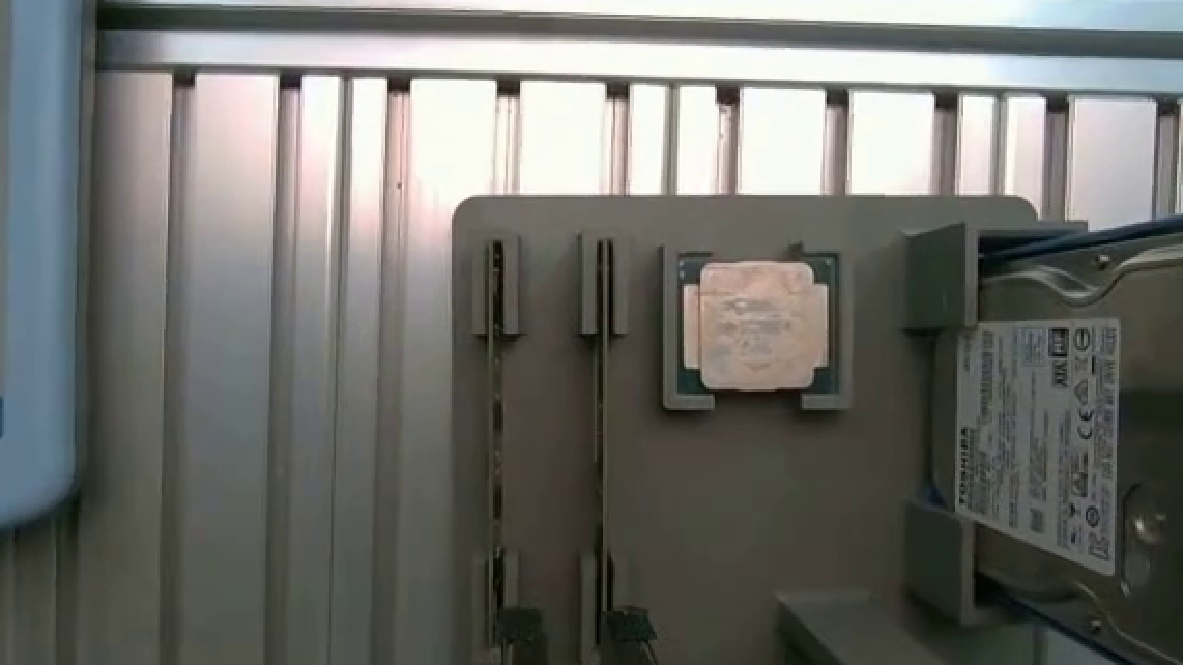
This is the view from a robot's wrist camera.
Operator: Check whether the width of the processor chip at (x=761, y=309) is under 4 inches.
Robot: yes
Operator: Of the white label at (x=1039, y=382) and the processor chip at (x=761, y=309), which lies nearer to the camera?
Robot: The white label is nearer the lens.
